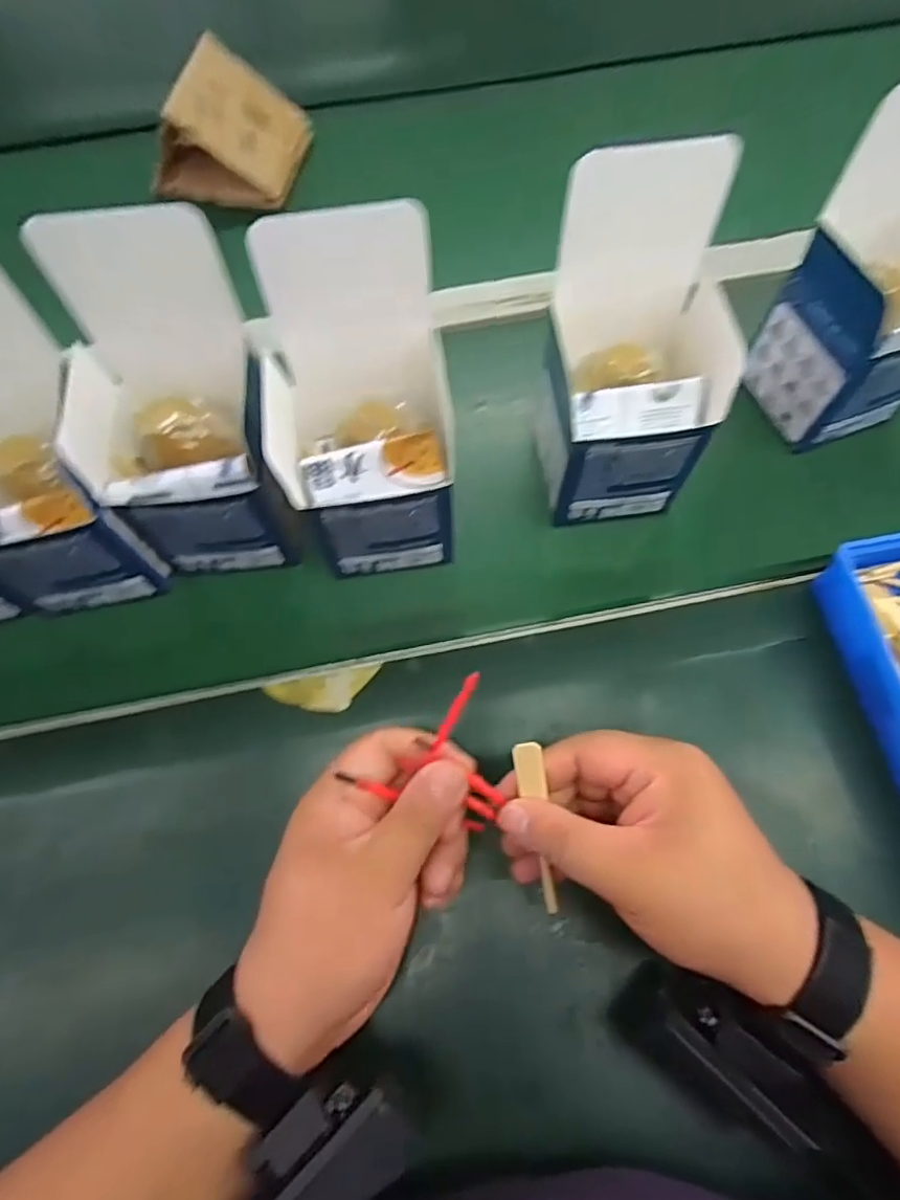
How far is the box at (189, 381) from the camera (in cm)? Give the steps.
Edges: (110, 207), (196, 572)
True size ≈ 21.0 cm
Apparent size = √((196 − 110)² + (572 − 207)²) = 375 px
Focal length ≈ 610 px
Depth = focal length × true size ÷ apparent size = 610 × 21.0 ÷ 375 = 34.2 cm
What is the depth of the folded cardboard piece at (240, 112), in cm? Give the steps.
Edges: (212, 33), (213, 205)
True size ≈ 14.5 cm
Apparent size = √((213 − 212)² + (205 − 33)²) = 172 px
Depth = focal length × true size ÷ apparent size = 610 × 14.5 ÷ 172 = 51.4 cm
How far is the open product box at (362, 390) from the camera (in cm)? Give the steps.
Edges: (330, 208), (376, 573)
True size ≈ 20.0 cm
Apparent size = √((376 − 330)² + (573 − 208)²) = 368 px
Depth = focal length × true size ÷ apparent size = 610 × 20.0 ÷ 368 = 33.2 cm
